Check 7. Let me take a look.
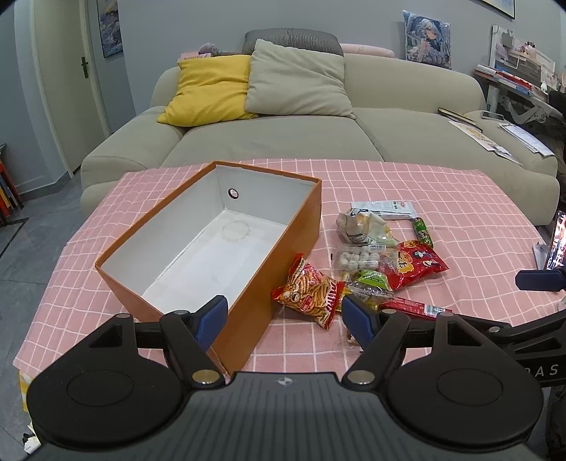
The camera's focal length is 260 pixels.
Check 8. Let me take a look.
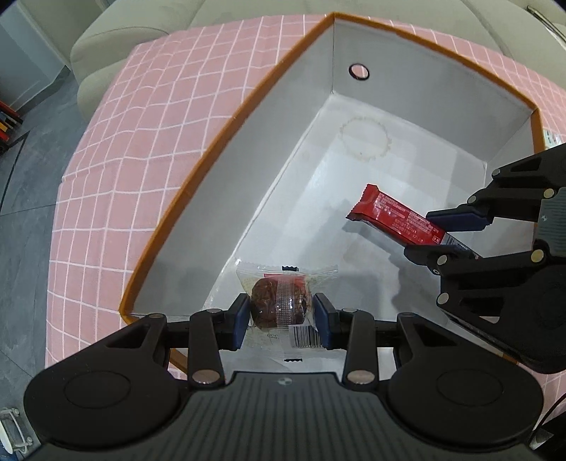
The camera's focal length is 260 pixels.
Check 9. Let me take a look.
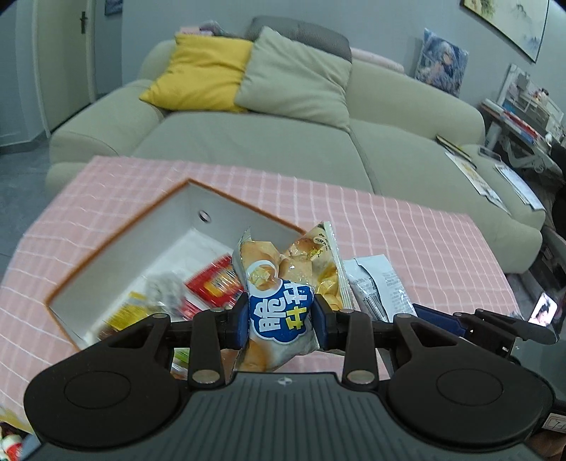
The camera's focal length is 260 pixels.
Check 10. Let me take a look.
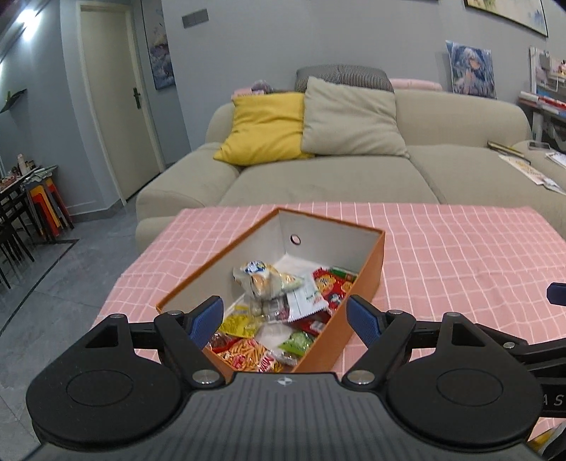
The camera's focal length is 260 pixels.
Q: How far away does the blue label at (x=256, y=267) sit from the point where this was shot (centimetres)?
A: That's 39.2 centimeters.
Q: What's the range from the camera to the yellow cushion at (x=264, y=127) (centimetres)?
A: Depth: 106.6 centimeters.
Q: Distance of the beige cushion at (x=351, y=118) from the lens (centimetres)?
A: It's 98.0 centimeters away.
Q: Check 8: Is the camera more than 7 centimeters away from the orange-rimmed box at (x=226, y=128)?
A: yes
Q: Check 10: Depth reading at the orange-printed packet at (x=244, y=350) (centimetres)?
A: It's about 31.3 centimeters away.
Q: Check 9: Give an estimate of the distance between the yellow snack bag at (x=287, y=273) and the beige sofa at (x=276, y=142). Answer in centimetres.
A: It's about 67.5 centimeters.
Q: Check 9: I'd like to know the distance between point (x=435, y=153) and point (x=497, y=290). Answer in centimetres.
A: Around 70.0 centimeters.
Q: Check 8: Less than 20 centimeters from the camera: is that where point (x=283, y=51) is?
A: no
